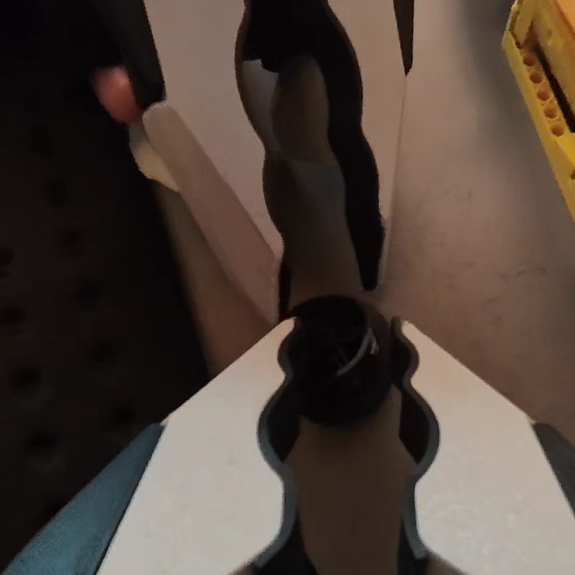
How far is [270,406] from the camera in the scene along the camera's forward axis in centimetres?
9.7

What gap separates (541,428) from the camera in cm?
8.4

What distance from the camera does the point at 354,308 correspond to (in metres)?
0.155

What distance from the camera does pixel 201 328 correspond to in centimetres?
18.6

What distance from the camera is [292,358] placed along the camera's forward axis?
118 millimetres

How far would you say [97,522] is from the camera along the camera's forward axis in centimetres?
7.4

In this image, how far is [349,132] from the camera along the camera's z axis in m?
0.155

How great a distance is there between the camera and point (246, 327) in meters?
0.183

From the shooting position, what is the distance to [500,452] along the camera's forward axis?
0.079m
